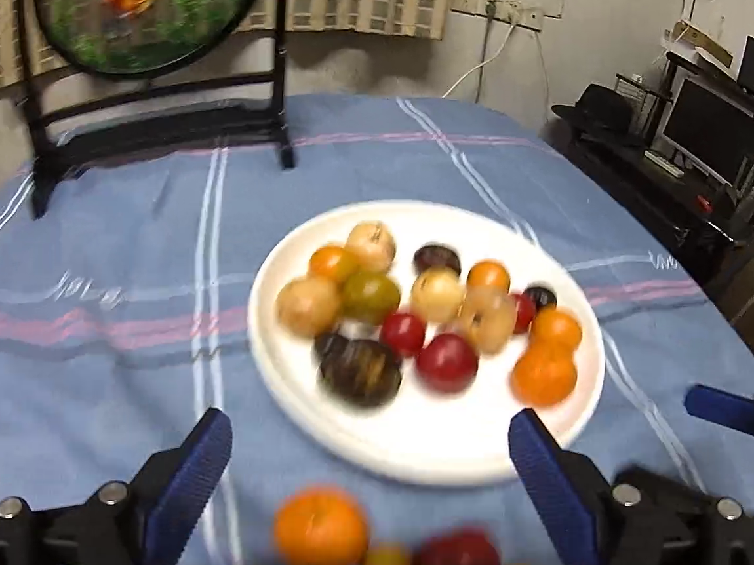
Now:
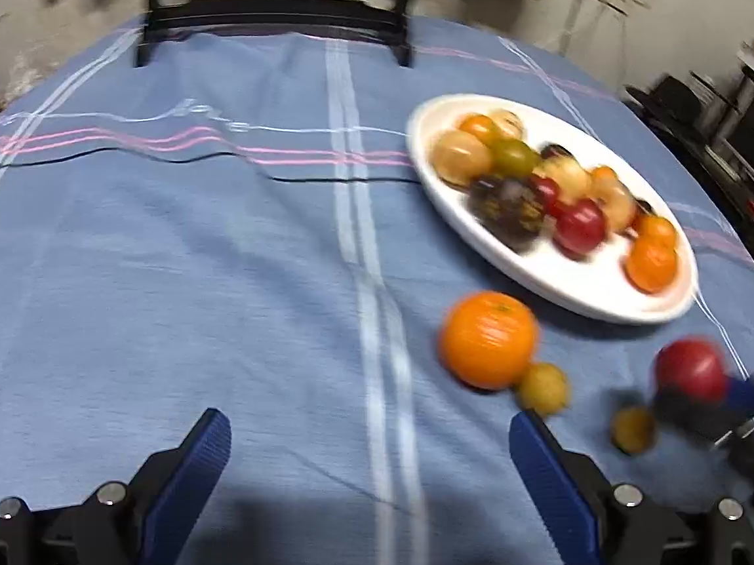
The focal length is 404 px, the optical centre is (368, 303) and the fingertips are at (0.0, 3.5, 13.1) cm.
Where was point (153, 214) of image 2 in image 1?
[40, 419]
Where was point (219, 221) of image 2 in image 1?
[86, 430]
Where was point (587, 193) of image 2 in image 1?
[459, 310]
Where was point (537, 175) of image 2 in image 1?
[393, 310]
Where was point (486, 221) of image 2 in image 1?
[330, 388]
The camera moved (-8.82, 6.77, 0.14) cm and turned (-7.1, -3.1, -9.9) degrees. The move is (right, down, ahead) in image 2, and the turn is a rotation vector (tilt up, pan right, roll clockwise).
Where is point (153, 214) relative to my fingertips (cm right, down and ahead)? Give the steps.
Same point in image 1: (40, 419)
Lens distortion: too large to triangulate
Depth ≈ 21.0 cm
Right of the camera ≈ -12.7 cm
Down from the camera ≈ -5.2 cm
From the fingertips = (right, down, depth) − fingertips = (-12.7, -5.2, 21.0) − (0.0, 3.5, 13.1) = (-12.7, -8.7, 7.9) cm
Between the fingers? no
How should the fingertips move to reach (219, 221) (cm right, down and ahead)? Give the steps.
Same point in image 1: (86, 430)
Lens distortion: too large to triangulate
Depth ≈ 20.7 cm
Right of the camera ≈ -8.1 cm
Down from the camera ≈ -4.4 cm
From the fingertips = (right, down, depth) − fingertips = (-8.1, -4.4, 20.7) − (0.0, 3.5, 13.1) = (-8.1, -7.9, 7.6) cm
Between the fingers? no
